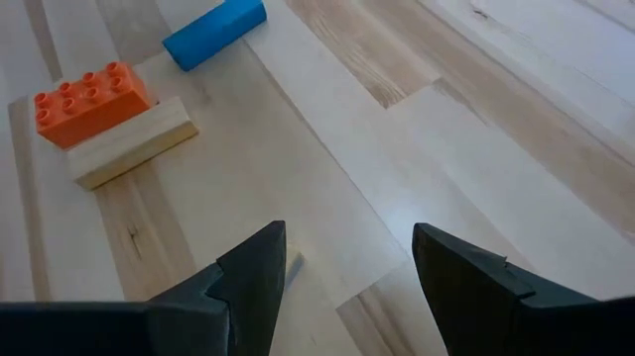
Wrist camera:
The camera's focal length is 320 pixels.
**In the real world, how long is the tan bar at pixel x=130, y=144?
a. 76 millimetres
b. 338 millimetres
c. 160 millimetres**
a

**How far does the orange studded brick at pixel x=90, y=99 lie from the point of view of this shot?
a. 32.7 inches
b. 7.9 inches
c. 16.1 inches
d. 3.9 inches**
b

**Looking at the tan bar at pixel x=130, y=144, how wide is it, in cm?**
2.7 centimetres

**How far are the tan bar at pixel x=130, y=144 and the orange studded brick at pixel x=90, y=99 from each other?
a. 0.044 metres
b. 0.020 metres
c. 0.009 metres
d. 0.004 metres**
a

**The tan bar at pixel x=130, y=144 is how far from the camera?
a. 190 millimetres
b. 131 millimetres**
a

